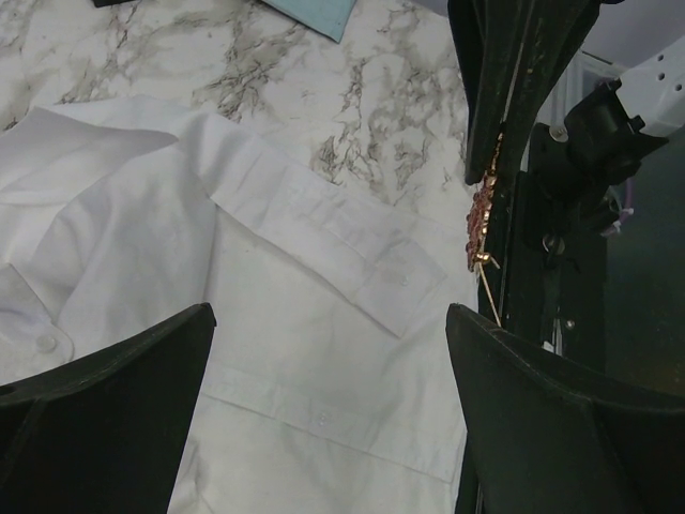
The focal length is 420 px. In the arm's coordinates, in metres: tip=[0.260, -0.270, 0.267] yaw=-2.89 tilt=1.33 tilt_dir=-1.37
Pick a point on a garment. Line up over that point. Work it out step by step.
Garment: pixel (329, 411)
Spot straight below the gripper: (277, 401)
Gap right in the image ≈ 0.046 m
Gap up in the image ≈ -0.007 m
Image right, in the arm's axes = (cos(yaw), sin(yaw)) = (cos(-2.89), sin(-2.89)) = (-0.969, -0.249)
Image up, in the arm's axes = (-sin(yaw), cos(yaw)) = (0.249, -0.969)
Move = gap right × image right + gap up × image up = 0.046 × (-0.969, -0.249) + (-0.007) × (0.249, -0.969) = (-0.046, -0.005) m
Target = tip + move = (0.260, -0.270) + (-0.046, -0.005) = (0.214, -0.275) m
Length of the move = √((-0.046)² + (-0.005)²) = 0.046 m
Lined up to begin with (within 0.02 m)? 0.046 ≥ 0.02, so no
